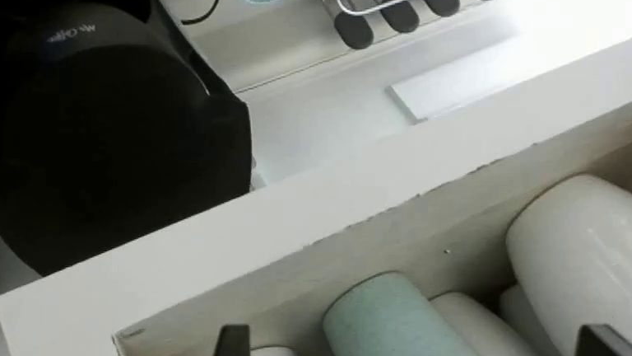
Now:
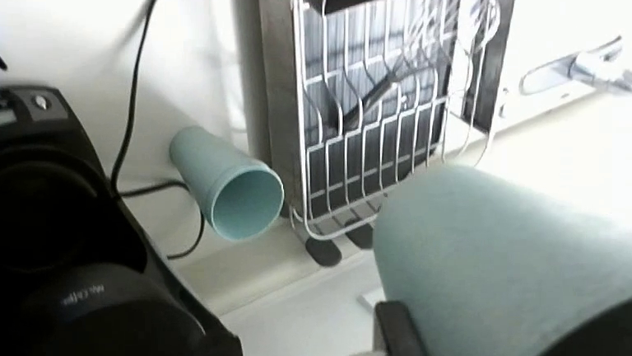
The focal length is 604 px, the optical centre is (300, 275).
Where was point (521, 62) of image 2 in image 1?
out of view
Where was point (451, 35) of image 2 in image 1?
out of view
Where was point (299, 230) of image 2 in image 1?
[330, 3]
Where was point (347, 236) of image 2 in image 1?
[383, 14]
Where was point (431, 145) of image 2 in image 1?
out of view
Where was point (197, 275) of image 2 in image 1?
[214, 45]
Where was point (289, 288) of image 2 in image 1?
[313, 71]
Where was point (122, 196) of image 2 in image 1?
out of view
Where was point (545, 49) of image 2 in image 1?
out of view
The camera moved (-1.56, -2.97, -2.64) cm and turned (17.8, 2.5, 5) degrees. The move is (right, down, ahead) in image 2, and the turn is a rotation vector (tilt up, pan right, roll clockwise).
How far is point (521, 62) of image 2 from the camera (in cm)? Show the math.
Match in image 1: out of view, so can't triangulate
Estimated depth ≈ 100.3 cm
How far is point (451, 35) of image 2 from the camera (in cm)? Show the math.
Match in image 1: out of view, so can't triangulate
Estimated depth ≈ 81.6 cm
